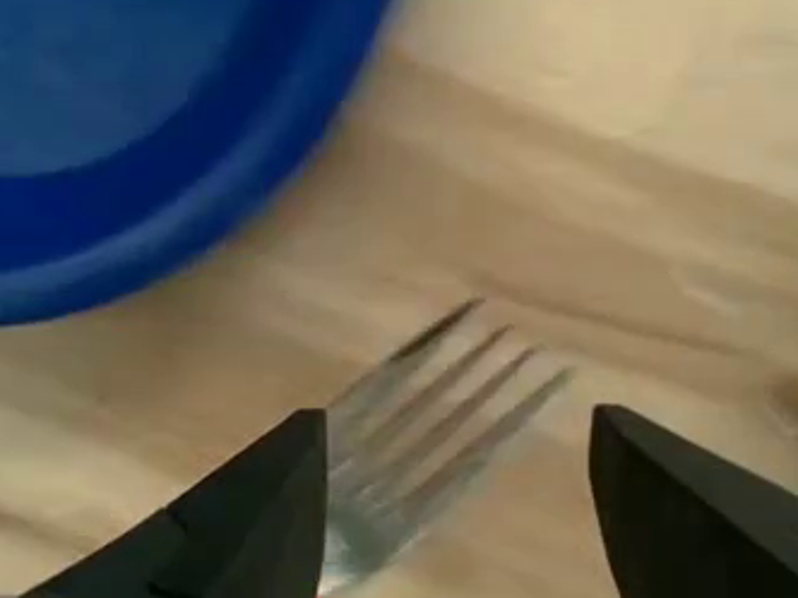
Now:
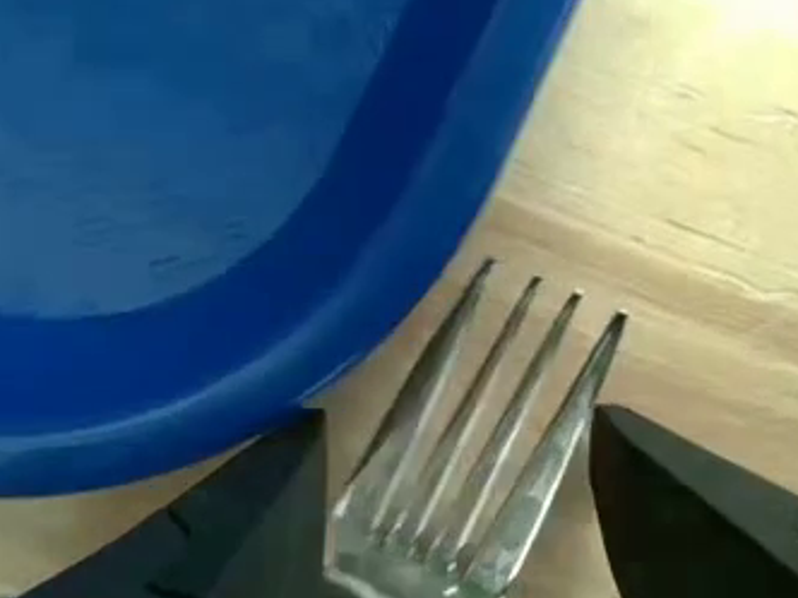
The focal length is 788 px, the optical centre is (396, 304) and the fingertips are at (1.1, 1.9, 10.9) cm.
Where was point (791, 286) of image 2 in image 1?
[639, 124]
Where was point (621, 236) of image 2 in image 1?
[491, 77]
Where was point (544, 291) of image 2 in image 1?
[426, 130]
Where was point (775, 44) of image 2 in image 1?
out of view
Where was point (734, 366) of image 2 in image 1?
[583, 195]
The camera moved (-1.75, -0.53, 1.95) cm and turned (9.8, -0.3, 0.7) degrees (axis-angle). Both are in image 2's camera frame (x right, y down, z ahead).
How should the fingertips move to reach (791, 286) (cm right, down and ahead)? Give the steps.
Match in image 1: (639, 124)
Lens distortion: small
Without the rotation = (639, 124) rotated by (-9.8, 0.3, -0.7) degrees = (636, 259)
Parallax in x = 636 - 791 = -155 px
Pixels from centre = 636 - 396 = 240 px
Depth = (focal length * move right - pixels from centre * move ahead) / parallax = (788 * (-1.75) - 240 * 1.95) / (-155) = (-1379 - 468) / (-155) = -1847 / (-155) = 11.9 cm
Right of the camera = (x - centre x) * depth / focal length = (791 - 396) * 11.9 / 788 = 6.0 cm
Down from the camera = (y - centre y) * depth / focal length = (286 - 304) * 11.9 / 788 = -0.3 cm
From the fingertips = (right, down, depth) - fingertips = (6.0, -0.3, 11.9) - (1.1, 1.9, 10.9) = (4.9, -2.2, 1.0) cm
Would closing now pinch that exact spot? no
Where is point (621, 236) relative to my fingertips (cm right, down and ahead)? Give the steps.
Match in image 1: (491, 77)
Lens distortion: small
Without the rotation = (491, 77) rotated by (-9.8, 0.3, -0.7) degrees = (490, 216)
Parallax in x = 490 - 621 = -131 px
Pixels from centre = 490 - 396 = 94 px
Depth = (focal length * move right - pixels from centre * move ahead) / parallax = (788 * (-1.75) - 94 * 1.95) / (-131) = (-1379 - 183.3) / (-131) = -1562.3 / (-131) = 11.9 cm
Right of the camera = (x - centre x) * depth / focal length = (621 - 396) * 11.9 / 788 = 3.4 cm
Down from the camera = (y - centre y) * depth / focal length = (236 - 304) * 11.9 / 788 = -1.0 cm
From the fingertips = (right, down, depth) - fingertips = (3.4, -1.0, 11.9) - (1.1, 1.9, 10.9) = (2.3, -2.9, 1.0) cm
Would closing now pinch that exact spot? no
